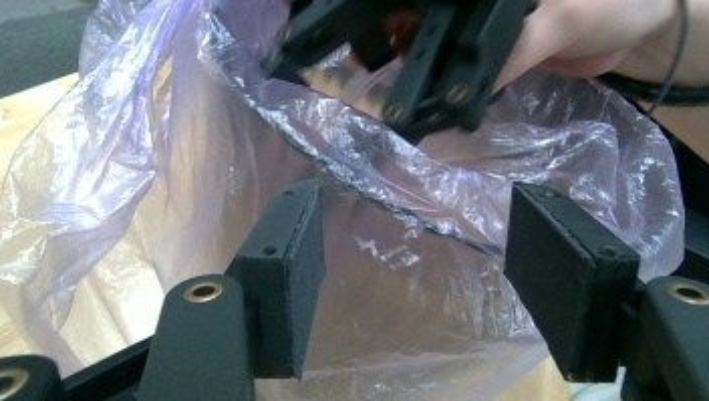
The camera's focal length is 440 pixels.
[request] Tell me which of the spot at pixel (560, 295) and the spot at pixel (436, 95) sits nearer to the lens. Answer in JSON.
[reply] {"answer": "spot at pixel (560, 295)"}
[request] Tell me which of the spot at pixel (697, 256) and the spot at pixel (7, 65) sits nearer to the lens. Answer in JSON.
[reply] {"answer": "spot at pixel (697, 256)"}
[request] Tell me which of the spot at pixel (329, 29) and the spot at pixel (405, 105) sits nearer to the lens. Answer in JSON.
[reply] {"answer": "spot at pixel (405, 105)"}
